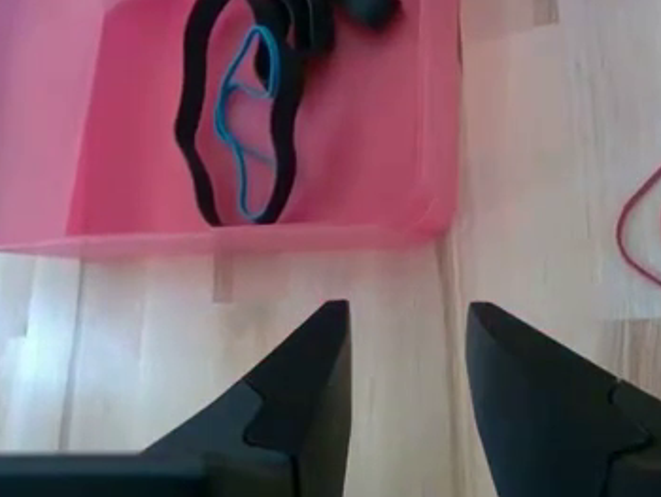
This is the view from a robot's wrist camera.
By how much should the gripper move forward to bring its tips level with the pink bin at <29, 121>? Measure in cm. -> 24.5 cm
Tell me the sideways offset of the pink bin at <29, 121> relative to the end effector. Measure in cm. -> left: 19.5 cm
